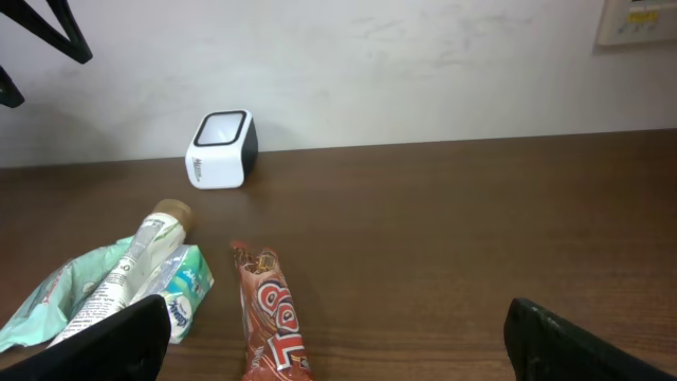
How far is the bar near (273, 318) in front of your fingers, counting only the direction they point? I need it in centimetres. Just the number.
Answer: 13.8
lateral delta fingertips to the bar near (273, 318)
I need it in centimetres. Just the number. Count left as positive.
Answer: 5.1
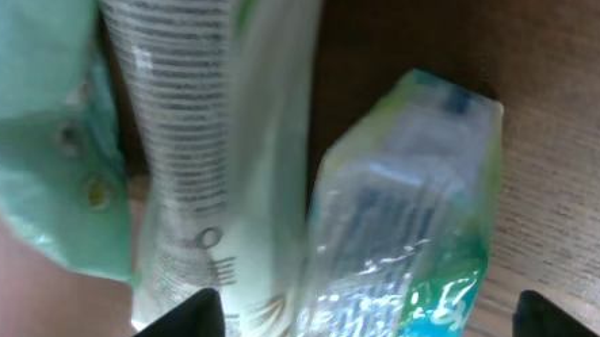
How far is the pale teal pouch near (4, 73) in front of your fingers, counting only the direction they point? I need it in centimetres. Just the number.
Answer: 2.6
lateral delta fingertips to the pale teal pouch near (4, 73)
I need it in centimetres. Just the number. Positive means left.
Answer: 8.3
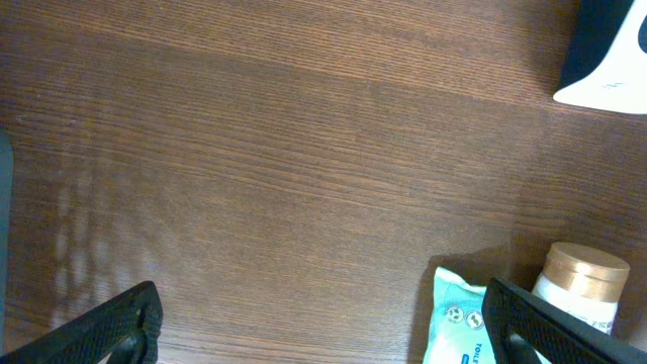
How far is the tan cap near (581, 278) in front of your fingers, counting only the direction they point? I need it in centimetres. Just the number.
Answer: 11.5
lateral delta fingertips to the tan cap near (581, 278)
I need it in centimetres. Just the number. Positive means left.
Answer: -19.2
